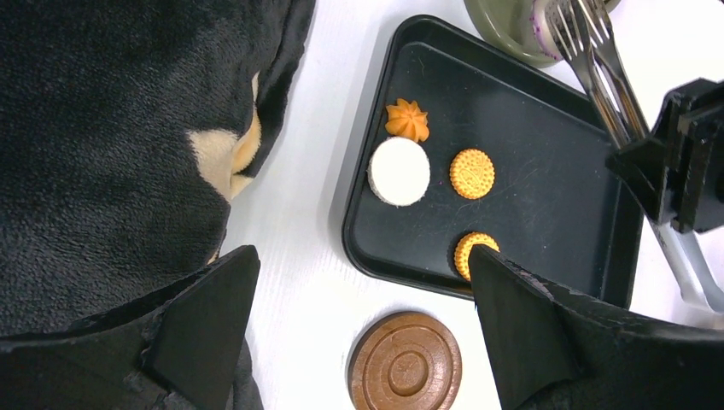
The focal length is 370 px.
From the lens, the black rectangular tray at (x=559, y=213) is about 41 cm away.
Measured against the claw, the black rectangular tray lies right.
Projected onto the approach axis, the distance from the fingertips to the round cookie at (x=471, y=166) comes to 17 cm.
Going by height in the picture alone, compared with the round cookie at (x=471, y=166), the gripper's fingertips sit lower.
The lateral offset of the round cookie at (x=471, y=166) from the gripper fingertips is 10 cm to the right.
